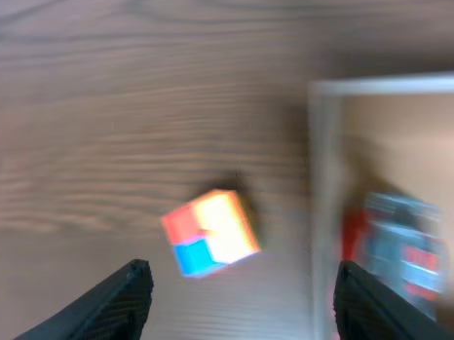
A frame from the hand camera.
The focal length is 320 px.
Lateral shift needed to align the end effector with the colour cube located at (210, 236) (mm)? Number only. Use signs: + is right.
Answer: -19
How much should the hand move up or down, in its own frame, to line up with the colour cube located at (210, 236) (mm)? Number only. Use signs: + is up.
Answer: -75
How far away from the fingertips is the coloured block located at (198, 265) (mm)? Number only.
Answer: 140
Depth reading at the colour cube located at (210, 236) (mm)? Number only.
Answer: 230
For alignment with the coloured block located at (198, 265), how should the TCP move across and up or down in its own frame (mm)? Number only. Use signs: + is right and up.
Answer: (-28, -92)
